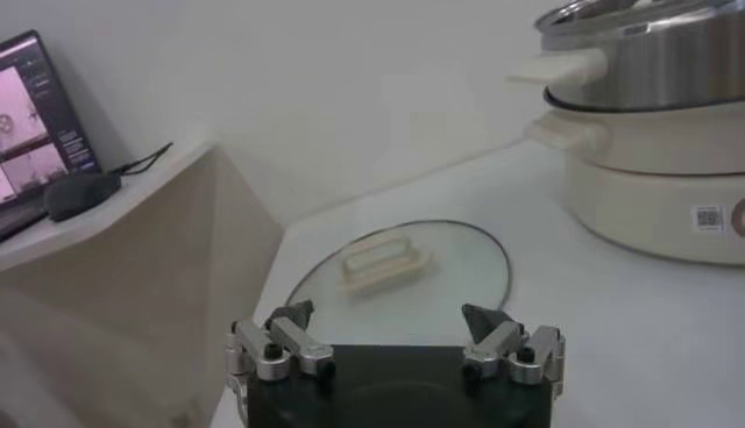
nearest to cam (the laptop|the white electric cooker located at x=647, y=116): The white electric cooker.
